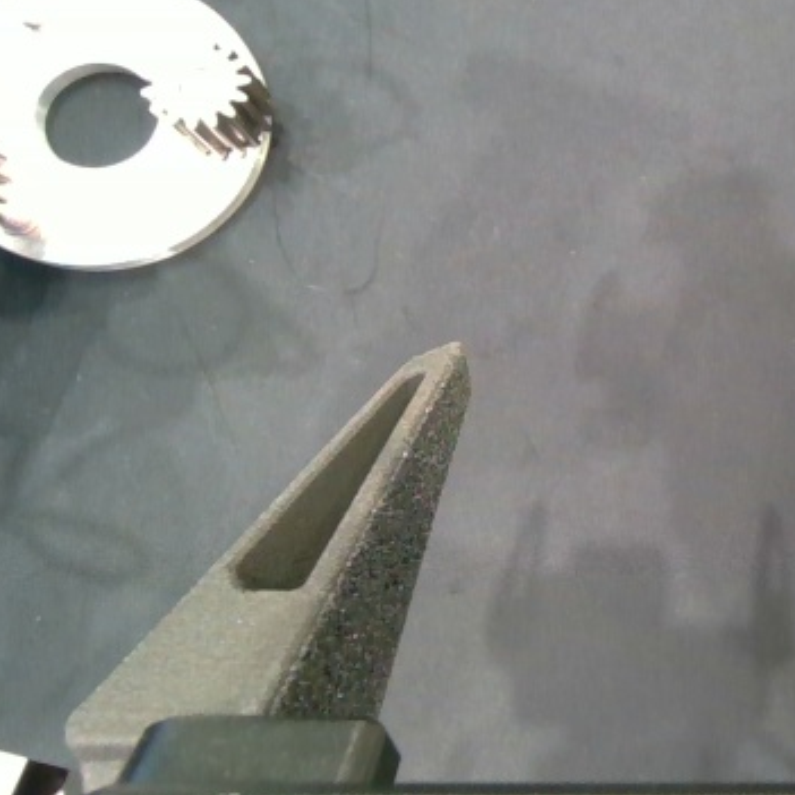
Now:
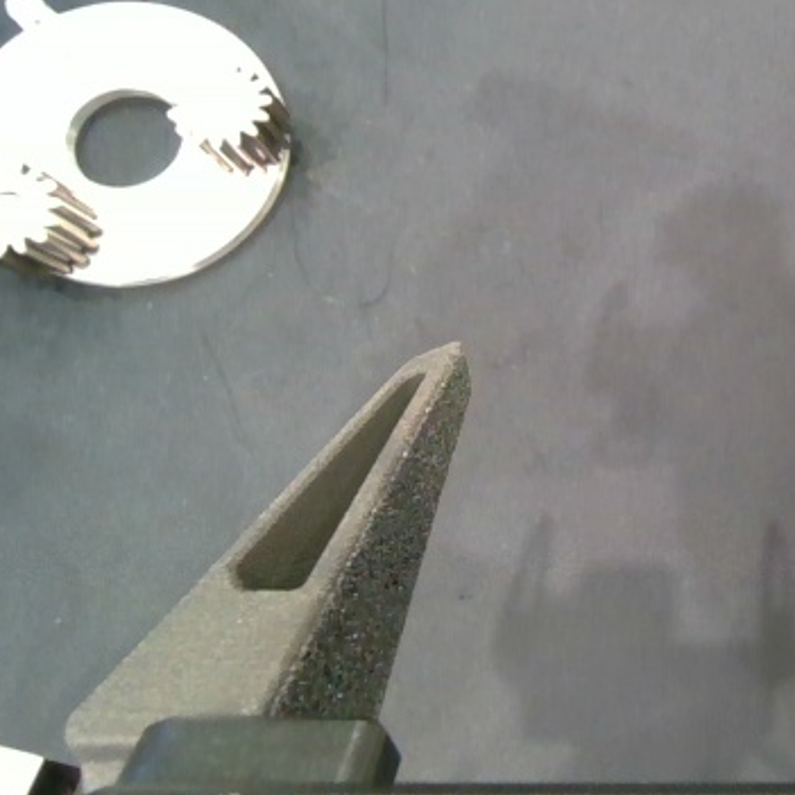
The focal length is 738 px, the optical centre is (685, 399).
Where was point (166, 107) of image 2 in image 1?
[141, 84]
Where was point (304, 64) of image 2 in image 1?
[285, 41]
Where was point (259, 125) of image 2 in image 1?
[237, 106]
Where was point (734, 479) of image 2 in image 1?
[730, 469]
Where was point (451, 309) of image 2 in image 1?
[440, 296]
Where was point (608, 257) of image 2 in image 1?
[600, 242]
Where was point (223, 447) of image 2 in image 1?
[205, 439]
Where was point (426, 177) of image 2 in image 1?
[413, 160]
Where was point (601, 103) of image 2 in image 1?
[592, 82]
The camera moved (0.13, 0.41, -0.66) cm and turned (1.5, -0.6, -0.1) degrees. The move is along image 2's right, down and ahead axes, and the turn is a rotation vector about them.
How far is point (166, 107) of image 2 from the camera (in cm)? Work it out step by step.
Same point in image 1: (141, 84)
Lens distortion: small
Corrected for the turn = (141, 84) rotated by (-1.5, 0.6, 0.1) degrees = (159, 108)
Parallax in x = 159 - 166 = -7 px, too small to triangulate
Estimated depth ≈ 34.8 cm
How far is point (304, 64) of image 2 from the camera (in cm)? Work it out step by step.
Same point in image 1: (285, 41)
Lens distortion: small
Corrected for the turn = (285, 41) rotated by (-1.5, 0.6, 0.1) degrees = (300, 66)
Parallax in x = 300 - 304 = -4 px, too small to triangulate
Estimated depth ≈ 35.9 cm
